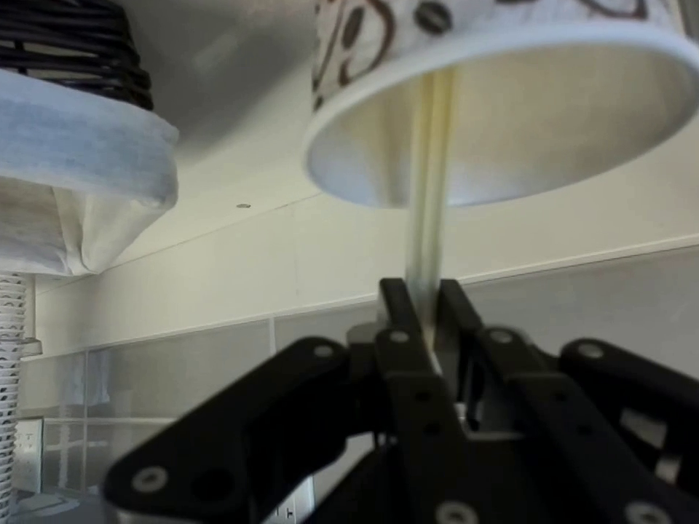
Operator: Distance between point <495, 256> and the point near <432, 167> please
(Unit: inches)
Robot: roughly 10.0 inches
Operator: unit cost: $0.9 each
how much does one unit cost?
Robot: $0.9
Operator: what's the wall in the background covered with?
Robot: large grey tiles
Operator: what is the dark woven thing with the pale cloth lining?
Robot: it's a basket with a fabric liner.
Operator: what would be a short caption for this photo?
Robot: gripper holding a pale stick at a cup
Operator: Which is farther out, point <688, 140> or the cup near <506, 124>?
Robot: point <688, 140>
